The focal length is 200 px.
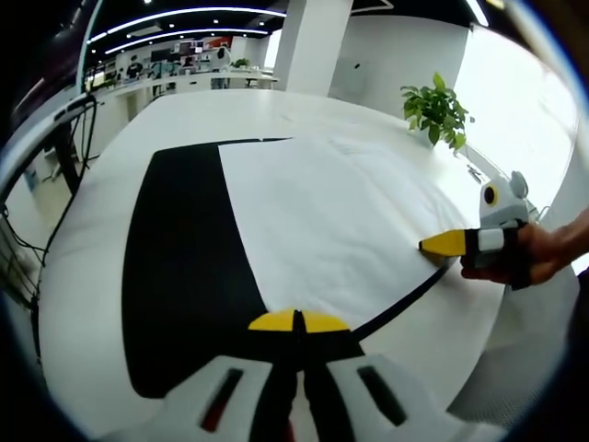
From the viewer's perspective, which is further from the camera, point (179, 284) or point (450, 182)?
point (450, 182)

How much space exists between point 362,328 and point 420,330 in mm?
61

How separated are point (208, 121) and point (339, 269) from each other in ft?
1.342

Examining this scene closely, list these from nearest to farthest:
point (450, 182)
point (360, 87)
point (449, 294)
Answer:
1. point (449, 294)
2. point (450, 182)
3. point (360, 87)

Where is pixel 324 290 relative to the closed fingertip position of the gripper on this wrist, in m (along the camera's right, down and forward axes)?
(0.017, -0.007, 0.021)

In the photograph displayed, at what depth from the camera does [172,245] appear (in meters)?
0.138

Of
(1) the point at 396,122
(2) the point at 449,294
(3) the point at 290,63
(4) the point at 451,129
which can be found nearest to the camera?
(2) the point at 449,294

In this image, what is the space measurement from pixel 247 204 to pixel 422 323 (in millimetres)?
203

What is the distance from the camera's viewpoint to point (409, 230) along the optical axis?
0.660 feet

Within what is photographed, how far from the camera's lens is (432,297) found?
14.9 centimetres

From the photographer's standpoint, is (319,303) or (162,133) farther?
(162,133)

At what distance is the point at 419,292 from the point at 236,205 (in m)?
0.199

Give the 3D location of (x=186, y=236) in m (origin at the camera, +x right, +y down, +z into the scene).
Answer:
(-0.095, 0.013, 0.148)

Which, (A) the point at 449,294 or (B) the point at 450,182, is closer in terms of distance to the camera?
(A) the point at 449,294

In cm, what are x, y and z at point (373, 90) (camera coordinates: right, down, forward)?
(119.7, -205.3, 237.5)

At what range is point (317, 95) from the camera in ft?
8.362

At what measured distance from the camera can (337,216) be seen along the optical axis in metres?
0.197

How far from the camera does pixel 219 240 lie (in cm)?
15.3

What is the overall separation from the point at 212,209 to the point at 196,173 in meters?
0.074

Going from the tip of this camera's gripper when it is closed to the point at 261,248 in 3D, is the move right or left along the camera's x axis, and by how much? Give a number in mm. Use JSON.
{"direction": "left", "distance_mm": 32}

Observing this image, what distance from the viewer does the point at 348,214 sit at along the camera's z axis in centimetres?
20.3

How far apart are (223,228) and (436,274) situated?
0.229 m

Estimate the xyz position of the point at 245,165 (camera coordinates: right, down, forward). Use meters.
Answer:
(-0.068, -0.073, 0.241)

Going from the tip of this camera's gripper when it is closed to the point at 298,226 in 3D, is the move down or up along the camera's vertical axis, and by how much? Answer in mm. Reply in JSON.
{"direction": "up", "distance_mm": 53}

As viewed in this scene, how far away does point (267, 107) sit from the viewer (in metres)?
0.514

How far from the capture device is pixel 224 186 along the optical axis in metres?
0.204

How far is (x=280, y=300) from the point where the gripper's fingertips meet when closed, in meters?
0.019
